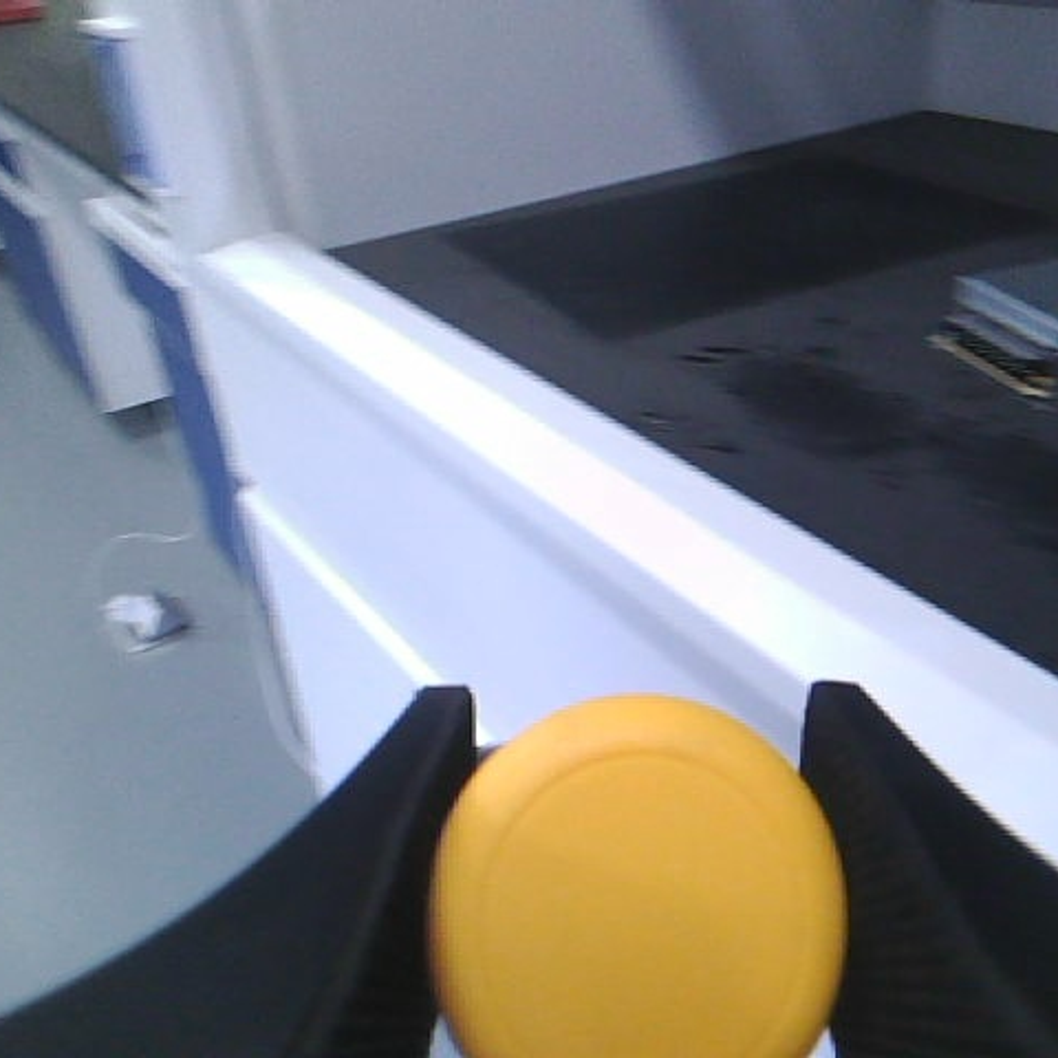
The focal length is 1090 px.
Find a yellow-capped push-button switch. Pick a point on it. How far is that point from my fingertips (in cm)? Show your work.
Where the fingertips would meet: at (639, 765), depth ≈ 12.0 cm
Yellow-capped push-button switch: at (642, 887), depth ≈ 9.5 cm
Forward = object depth - fingertip depth = 9.5 - 12.0 = -2.5 cm
Right of the fingertips ≈ 0.0 cm
Down from the fingertips ≈ 0.4 cm
Distance = √(forward² + right² + down²) = √((-2.5)² + 0.0² + 0.4²) = 2.5 cm
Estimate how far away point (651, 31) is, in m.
0.961
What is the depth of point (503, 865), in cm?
9.5
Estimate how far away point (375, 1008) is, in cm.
7.6
